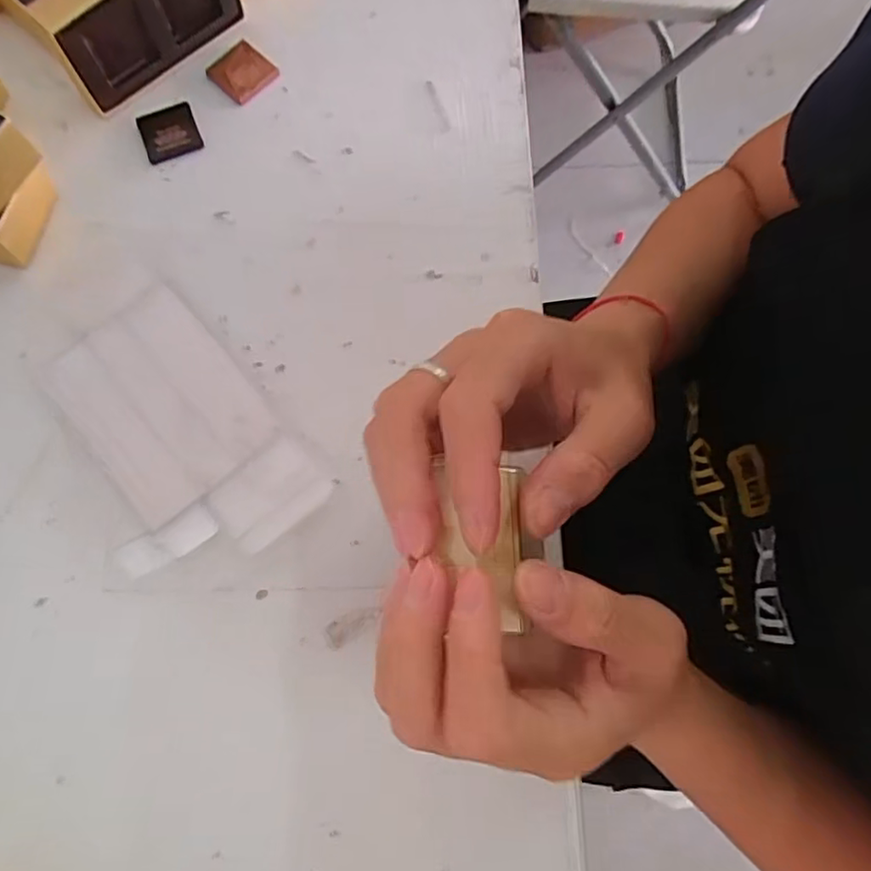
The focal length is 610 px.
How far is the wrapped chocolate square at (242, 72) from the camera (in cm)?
37.7
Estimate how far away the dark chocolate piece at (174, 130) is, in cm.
36.8
